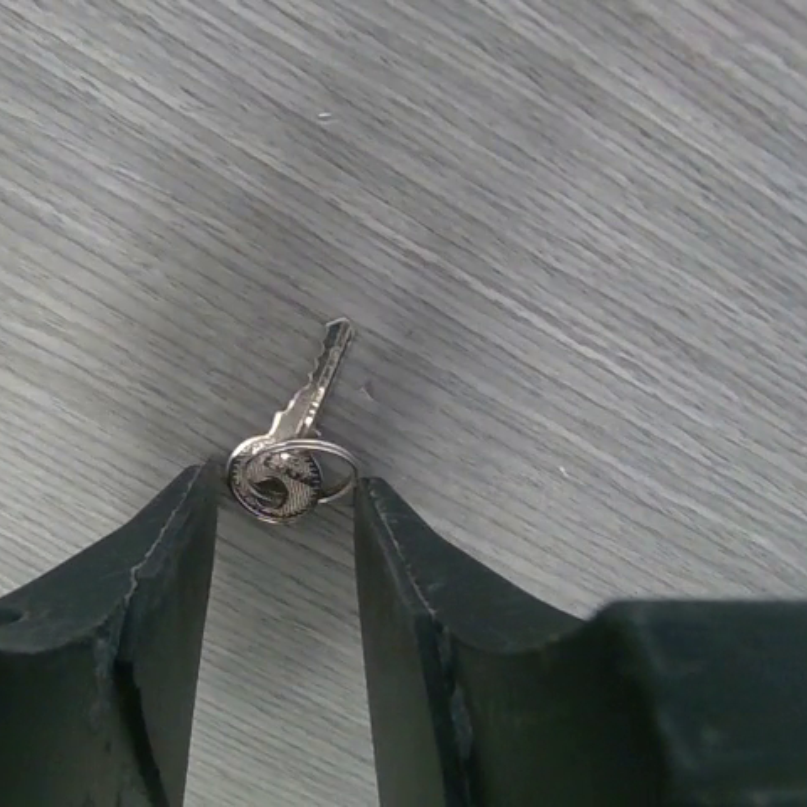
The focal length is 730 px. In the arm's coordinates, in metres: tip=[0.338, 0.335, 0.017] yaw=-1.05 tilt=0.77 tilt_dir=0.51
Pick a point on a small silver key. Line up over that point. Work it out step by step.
Small silver key: at (276, 486)
Where the gripper would land: (283, 485)
Offset right in the image ≈ -0.001 m
Offset up in the image ≈ 0.000 m
Image right, in the arm's axes = (cos(yaw), sin(yaw)) = (cos(-1.05), sin(-1.05)) = (0.498, -0.867)
Image up, in the arm's axes = (-sin(yaw), cos(yaw)) = (0.867, 0.498)
Move = offset right × image right + offset up × image up = -0.001 × (0.498, -0.867) + 0.000 × (0.867, 0.498) = (0.000, 0.001) m
Goal = tip + move = (0.338, 0.335) + (0.000, 0.001) = (0.338, 0.336) m
Distance to move = √(0.000² + 0.001²) = 0.001 m
Already lined up (within 0.02 m)? 0.001 < 0.02, so yes
